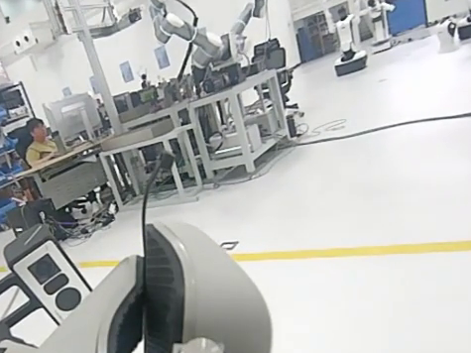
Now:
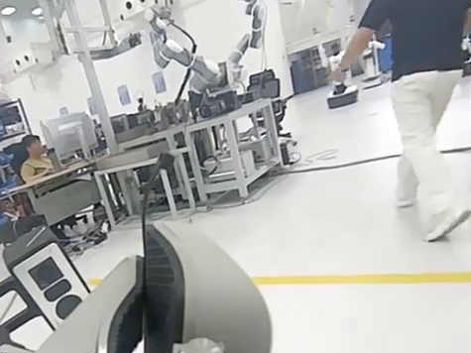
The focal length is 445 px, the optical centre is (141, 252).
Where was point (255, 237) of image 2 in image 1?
[262, 212]
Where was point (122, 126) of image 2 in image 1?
[125, 105]
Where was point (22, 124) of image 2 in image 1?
[25, 107]
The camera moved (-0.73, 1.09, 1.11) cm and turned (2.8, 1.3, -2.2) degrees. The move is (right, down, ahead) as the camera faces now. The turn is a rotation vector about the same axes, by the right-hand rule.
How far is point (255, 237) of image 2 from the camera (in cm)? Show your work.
Same point in image 1: (262, 212)
Lens distortion: small
With the camera's turn undone = (262, 212) rotated by (-2.8, -1.3, 2.2) degrees = (252, 238)
Disparity in x = 252 − 255 = -3 px, too small to triangulate
Depth by eye ≈ 317.8 cm
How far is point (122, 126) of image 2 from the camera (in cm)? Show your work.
Same point in image 1: (125, 105)
Lens distortion: small
With the camera's turn undone = (125, 105) rotated by (-2.8, -1.3, 2.2) degrees = (120, 128)
Disparity in x = 120 − 122 = -2 px, too small to triangulate
Depth by eye ≈ 447.7 cm
